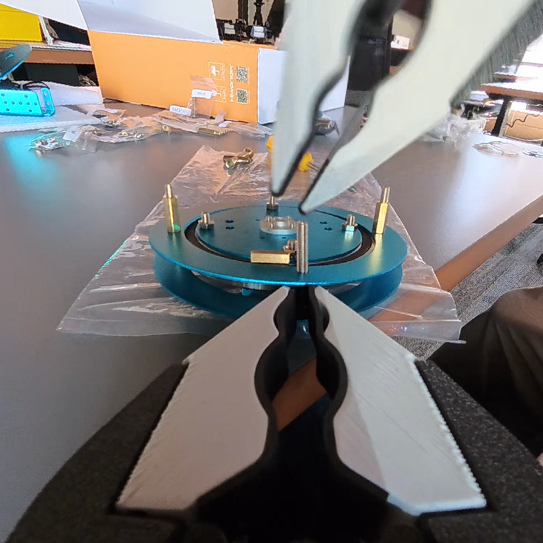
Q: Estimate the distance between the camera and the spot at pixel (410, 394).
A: 8.0 cm
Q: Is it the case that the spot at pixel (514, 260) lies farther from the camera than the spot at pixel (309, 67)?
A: yes
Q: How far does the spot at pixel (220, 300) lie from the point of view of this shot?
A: 15.2 cm
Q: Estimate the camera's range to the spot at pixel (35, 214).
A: 26.6 cm
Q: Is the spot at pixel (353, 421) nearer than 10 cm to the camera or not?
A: yes
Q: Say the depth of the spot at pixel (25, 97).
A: 48.1 cm
